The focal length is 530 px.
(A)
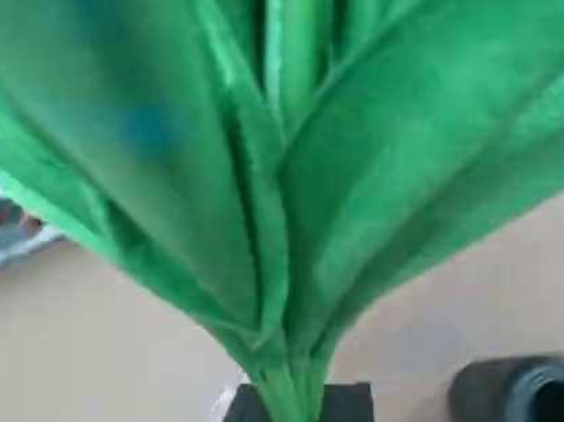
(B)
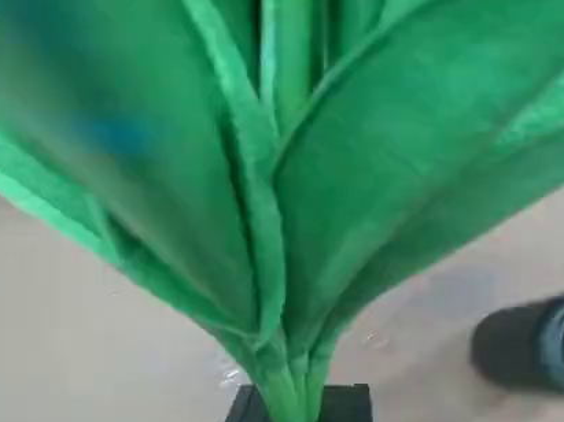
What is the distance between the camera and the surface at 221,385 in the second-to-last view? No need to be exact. The camera is separated from the surface at 221,385 in the second-to-last view by 23 inches.
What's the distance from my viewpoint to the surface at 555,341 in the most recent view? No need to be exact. Relative to the camera, the surface at 555,341 in the most recent view sits at a depth of 16 inches.
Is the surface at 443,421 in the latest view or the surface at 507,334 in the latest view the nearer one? Of the surface at 443,421 in the latest view and the surface at 507,334 in the latest view, the lower depth value goes to the surface at 507,334 in the latest view.
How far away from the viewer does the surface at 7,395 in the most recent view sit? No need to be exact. The photo places the surface at 7,395 in the most recent view at a depth of 24 inches.
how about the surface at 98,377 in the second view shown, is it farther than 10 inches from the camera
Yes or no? yes
